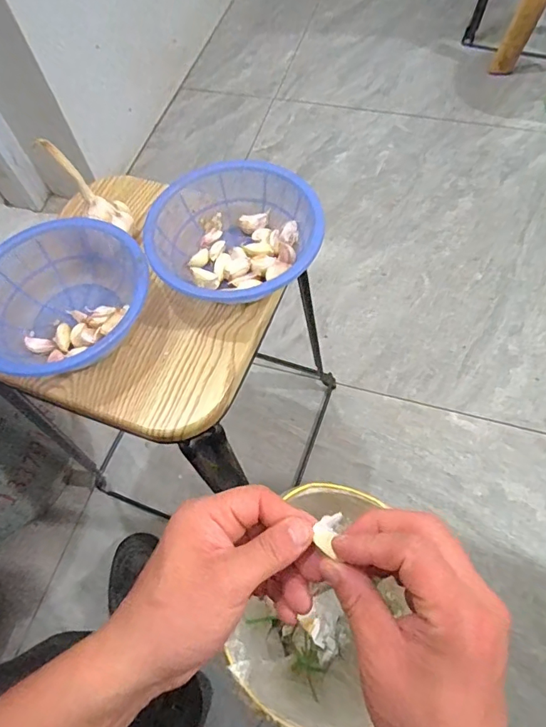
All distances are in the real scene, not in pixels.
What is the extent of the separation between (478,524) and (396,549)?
623 millimetres

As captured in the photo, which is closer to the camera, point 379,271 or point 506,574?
point 506,574

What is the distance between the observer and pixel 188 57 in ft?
4.568

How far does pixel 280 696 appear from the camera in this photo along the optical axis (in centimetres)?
49.3

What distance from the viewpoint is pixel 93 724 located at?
232mm

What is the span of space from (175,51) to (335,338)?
100.0 cm

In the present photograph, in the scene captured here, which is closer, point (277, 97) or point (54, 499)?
point (54, 499)

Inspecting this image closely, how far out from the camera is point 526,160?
1141 mm

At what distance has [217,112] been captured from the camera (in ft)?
4.281

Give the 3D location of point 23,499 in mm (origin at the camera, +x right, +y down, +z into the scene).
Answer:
(-354, 193, 672)

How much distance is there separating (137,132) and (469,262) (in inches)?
34.44

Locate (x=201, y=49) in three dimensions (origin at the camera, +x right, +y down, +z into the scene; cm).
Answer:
(-21.8, -96.3, 145.2)

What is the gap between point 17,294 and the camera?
45.3 centimetres

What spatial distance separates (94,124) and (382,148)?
693 mm

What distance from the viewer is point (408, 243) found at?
1.043m

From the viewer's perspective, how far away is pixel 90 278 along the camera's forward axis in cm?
48.4

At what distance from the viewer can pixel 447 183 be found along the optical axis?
44.13 inches

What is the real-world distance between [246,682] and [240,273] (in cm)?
40.0

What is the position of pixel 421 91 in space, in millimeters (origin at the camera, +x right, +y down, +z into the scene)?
(407, -747, 1300)

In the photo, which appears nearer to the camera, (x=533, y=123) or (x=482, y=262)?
(x=482, y=262)

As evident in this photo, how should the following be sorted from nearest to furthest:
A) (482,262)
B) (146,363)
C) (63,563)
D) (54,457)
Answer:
(146,363)
(54,457)
(63,563)
(482,262)

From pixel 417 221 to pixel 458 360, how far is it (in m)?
0.358

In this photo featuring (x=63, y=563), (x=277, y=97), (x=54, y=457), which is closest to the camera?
(x=54, y=457)
